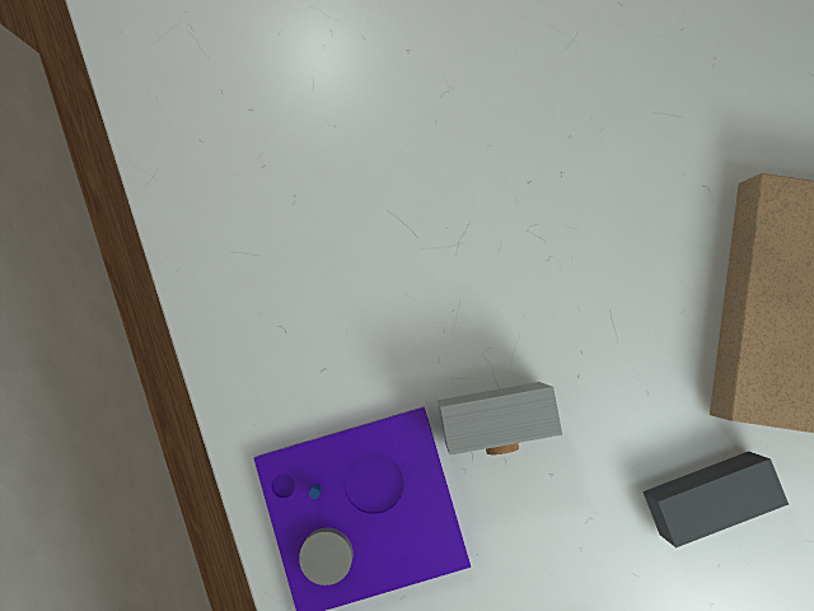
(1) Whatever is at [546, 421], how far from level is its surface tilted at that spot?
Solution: 0°
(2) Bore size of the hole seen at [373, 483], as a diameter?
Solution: 46 mm
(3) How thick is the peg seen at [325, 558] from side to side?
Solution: 39 mm
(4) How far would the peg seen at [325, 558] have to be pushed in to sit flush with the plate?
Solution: 11 mm
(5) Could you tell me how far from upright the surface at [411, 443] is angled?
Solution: 90°
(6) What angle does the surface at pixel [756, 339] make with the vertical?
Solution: 90°
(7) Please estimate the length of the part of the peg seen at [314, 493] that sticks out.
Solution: 15 mm
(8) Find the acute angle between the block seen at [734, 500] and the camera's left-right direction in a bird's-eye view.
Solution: 21°
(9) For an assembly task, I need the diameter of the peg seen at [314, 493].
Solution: 8 mm
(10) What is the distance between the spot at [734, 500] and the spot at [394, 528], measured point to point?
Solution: 252 mm
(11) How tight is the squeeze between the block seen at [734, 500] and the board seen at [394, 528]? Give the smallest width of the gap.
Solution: 145 mm
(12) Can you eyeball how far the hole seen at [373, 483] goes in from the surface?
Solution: 4 mm
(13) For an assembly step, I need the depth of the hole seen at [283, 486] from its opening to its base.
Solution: 5 mm
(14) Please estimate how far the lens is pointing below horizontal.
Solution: 87°
